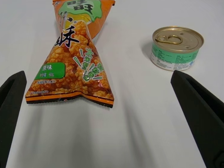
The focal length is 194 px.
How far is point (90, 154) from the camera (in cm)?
18.9
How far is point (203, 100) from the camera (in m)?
0.092
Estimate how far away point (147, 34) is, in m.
0.346
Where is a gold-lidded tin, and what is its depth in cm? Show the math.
Location: (176, 48)
Edge pixels: (152, 46), (198, 51)
Apparent size = √((198 − 152)² + (51 − 46)²) = 46 px
Physical size ≈ 5.8 cm
Distance from the camera = focal length × physical size / apparent size = 194 × 5.8 / 46 = 24.5 cm
